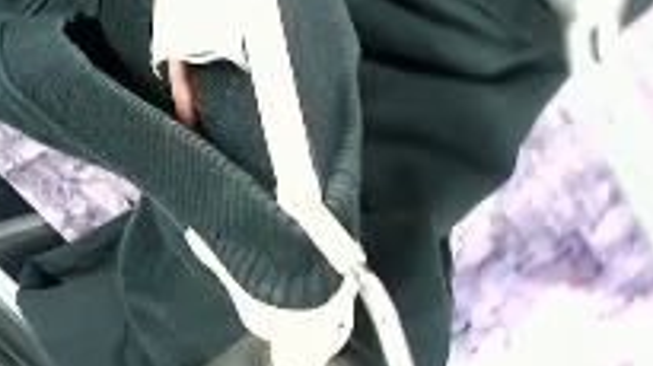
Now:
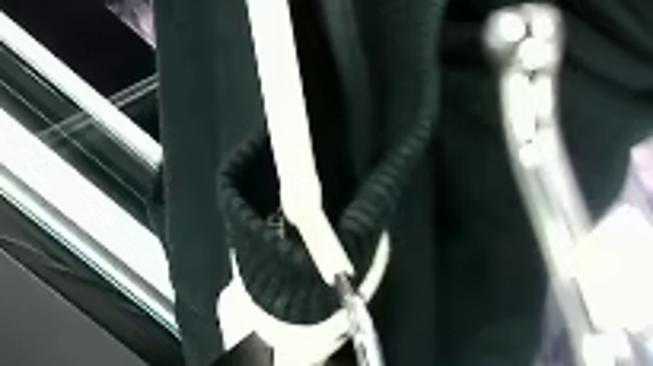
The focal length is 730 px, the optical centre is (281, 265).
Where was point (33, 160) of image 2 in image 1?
out of view
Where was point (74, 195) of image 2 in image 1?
out of view
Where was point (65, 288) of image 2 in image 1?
out of view
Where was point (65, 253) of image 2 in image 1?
out of view
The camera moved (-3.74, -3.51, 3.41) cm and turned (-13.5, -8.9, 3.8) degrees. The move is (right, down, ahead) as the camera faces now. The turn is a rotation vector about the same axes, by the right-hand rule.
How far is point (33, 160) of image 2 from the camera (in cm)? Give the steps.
In image 1: out of view, so can't triangulate
Depth ≈ 41.0 cm
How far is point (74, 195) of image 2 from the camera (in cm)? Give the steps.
In image 1: out of view, so can't triangulate
Depth ≈ 41.5 cm
